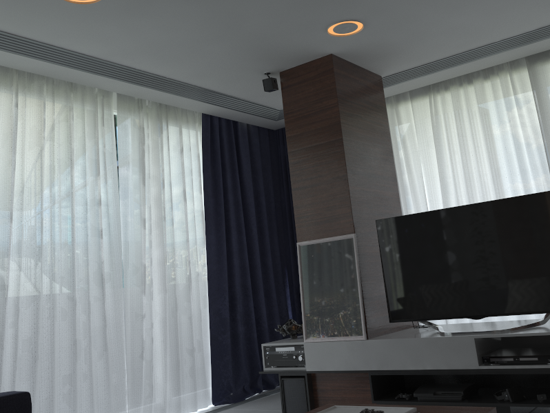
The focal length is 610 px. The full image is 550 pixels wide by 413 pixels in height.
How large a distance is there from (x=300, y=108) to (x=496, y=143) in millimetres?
1832

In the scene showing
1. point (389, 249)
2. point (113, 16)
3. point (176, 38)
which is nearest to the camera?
point (113, 16)

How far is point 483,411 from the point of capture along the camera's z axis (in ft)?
8.11

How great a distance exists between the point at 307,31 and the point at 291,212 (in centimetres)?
269

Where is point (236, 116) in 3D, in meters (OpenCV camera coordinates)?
(-0.38, -0.87, 5.88)

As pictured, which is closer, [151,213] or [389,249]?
[389,249]

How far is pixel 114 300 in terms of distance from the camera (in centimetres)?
466

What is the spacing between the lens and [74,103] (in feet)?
15.3

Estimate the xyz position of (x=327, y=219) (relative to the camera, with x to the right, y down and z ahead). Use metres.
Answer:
(0.38, 0.09, 4.42)

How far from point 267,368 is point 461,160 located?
8.03 ft

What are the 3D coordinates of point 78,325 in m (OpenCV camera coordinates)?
(-1.38, 0.83, 4.44)

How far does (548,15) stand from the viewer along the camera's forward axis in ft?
13.5

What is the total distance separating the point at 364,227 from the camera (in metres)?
4.41

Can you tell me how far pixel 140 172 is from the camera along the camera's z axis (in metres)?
4.98

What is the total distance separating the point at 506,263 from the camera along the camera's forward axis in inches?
149

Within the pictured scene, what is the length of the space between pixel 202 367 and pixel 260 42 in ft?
9.05

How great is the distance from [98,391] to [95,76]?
2251 millimetres

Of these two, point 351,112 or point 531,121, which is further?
point 531,121

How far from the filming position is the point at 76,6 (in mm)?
3376

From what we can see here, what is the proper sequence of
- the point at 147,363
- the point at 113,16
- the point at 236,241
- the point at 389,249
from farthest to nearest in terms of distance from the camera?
1. the point at 236,241
2. the point at 147,363
3. the point at 389,249
4. the point at 113,16

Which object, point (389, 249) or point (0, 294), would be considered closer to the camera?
point (0, 294)

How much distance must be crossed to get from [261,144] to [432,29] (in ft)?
8.54

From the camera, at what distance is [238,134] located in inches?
238
